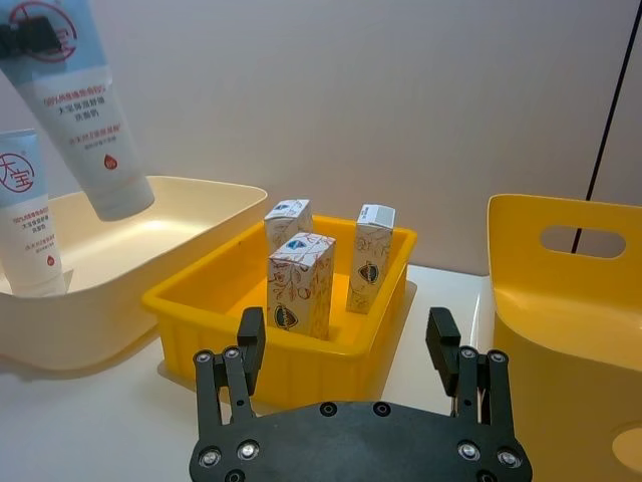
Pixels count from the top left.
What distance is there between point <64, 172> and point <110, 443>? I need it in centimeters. 59.6 centimeters
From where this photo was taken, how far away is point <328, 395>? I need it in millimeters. 267 millimeters
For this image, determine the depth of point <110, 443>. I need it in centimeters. 26.4 centimeters
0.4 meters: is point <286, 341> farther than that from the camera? No
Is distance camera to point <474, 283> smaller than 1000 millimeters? Yes
